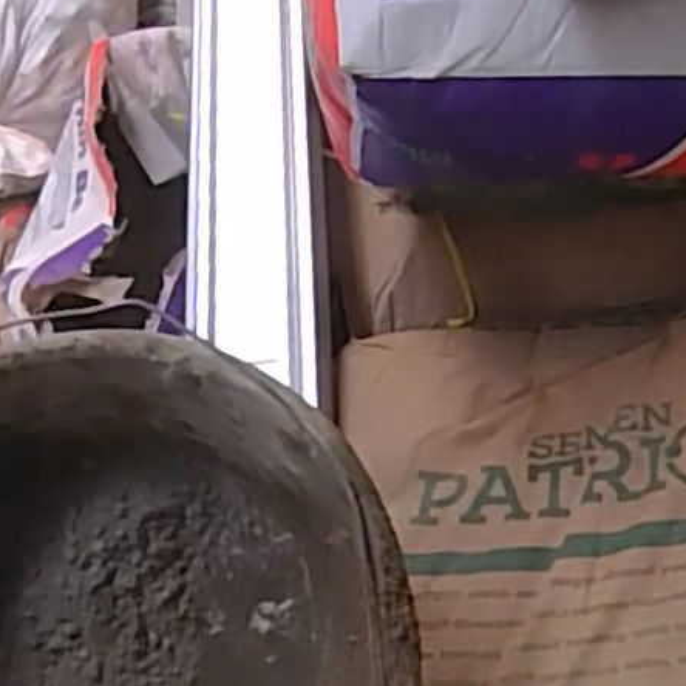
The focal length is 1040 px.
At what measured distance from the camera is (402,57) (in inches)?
17.71

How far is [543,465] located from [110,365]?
0.821ft

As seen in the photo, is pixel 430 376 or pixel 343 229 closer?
pixel 430 376

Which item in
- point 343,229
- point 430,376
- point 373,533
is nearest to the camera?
point 373,533

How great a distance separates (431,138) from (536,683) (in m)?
0.27

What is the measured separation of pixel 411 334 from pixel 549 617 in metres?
0.21

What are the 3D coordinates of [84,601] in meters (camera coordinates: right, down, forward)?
(-0.104, 0.105, 0.468)

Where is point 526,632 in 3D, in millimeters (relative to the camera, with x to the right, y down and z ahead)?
(92, 141, 526)

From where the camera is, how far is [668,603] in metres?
0.50

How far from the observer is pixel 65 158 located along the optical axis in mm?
845

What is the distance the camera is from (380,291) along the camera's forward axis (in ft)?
2.24

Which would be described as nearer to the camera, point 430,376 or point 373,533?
point 373,533

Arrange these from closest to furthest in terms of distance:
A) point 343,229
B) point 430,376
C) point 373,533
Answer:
1. point 373,533
2. point 430,376
3. point 343,229

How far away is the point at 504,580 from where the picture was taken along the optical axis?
0.55 metres

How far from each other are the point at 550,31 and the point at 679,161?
9.7 centimetres

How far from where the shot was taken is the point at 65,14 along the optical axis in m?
1.12

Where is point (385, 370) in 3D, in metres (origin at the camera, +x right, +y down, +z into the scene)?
(0.028, 0.015, 0.637)

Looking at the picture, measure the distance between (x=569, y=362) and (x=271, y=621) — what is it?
244 mm

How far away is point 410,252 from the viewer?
674 millimetres

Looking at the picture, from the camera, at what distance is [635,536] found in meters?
0.52

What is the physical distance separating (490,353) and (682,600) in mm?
197

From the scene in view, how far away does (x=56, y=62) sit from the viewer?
3.650 feet

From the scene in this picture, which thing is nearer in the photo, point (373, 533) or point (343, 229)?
point (373, 533)
